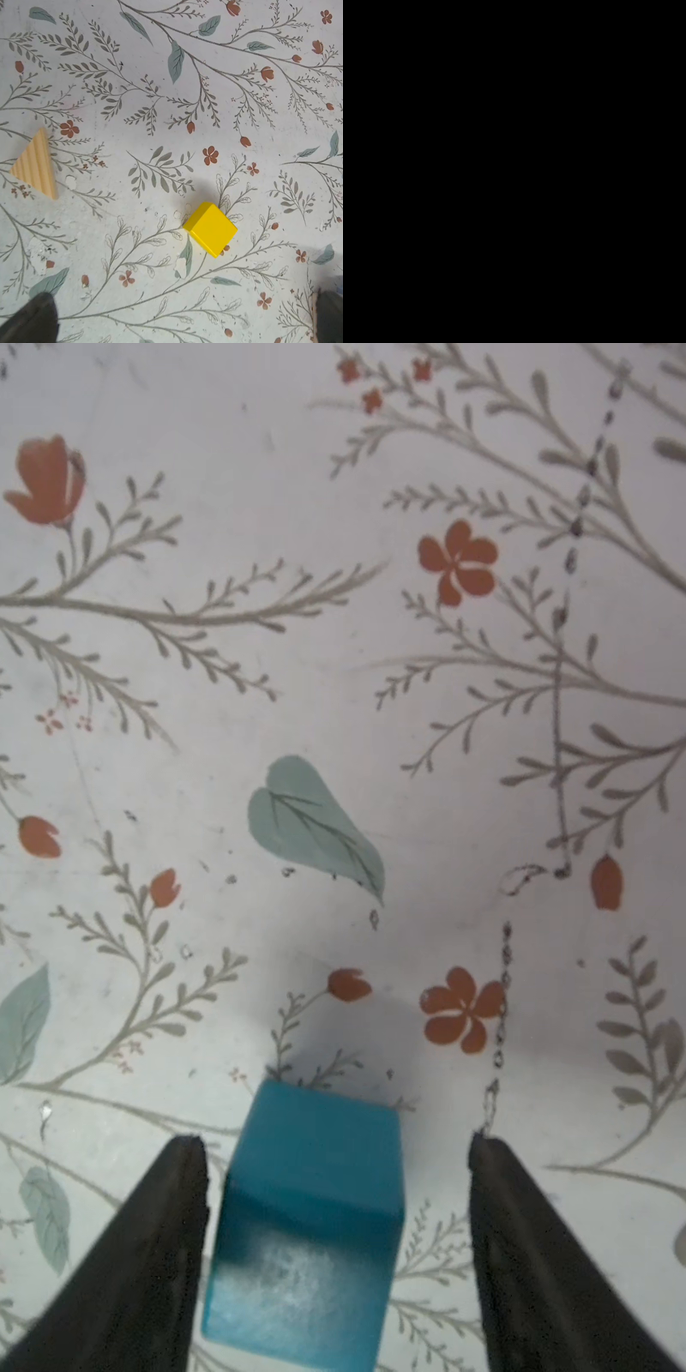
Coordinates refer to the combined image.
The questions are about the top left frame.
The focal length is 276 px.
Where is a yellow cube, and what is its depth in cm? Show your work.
Position in the image: (209, 228)
Edge pixels: (197, 243), (224, 214)
Span in the image = √((224 - 197)² + (243 - 214)²) = 40 px
Real span ≈ 3.1 cm
Distance = focal length × real span / span in the image = 276 × 3.1 / 40 = 21.4 cm
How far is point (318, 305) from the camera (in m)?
0.096
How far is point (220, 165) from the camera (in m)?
0.266
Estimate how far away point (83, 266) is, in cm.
22.6
